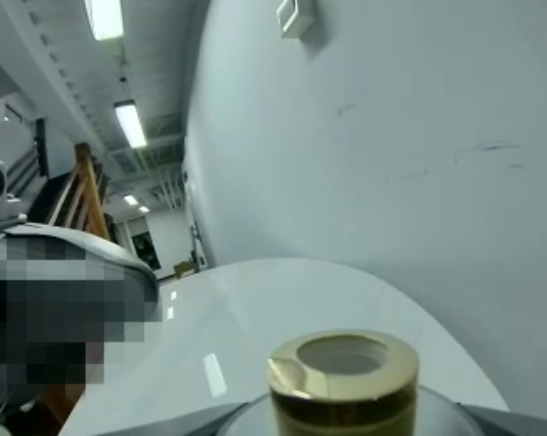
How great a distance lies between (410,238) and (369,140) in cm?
18.9

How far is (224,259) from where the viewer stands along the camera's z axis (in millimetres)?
2532

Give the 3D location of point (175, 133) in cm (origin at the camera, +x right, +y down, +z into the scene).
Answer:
(-139.6, -121.1, 373.0)

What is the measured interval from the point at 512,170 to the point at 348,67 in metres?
0.350

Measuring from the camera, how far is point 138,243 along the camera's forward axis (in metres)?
6.007

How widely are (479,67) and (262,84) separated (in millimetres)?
696

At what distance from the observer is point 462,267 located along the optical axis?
283mm

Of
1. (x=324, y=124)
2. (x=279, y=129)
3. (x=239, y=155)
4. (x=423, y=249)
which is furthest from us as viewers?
(x=239, y=155)

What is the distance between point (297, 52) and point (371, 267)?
53.9cm

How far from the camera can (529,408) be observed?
0.164m

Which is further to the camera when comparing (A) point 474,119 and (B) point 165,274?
(B) point 165,274

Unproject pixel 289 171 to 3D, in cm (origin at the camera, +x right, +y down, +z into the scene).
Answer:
(4.4, -13.5, 76.3)

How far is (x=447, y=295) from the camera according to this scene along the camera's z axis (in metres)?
0.310

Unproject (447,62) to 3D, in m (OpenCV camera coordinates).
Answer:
(0.204, -0.216, 0.269)

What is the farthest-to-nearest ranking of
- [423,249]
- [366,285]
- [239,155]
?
1. [239,155]
2. [366,285]
3. [423,249]

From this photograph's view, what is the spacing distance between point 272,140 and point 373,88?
0.461m

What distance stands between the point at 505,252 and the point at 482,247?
3.3 centimetres

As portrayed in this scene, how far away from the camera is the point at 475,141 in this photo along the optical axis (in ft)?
0.819

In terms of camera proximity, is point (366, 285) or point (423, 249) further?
point (366, 285)

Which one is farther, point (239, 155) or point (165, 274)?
point (165, 274)

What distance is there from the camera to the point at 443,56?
27.1 centimetres

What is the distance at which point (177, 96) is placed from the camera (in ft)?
10.279

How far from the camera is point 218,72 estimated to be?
132.6 cm
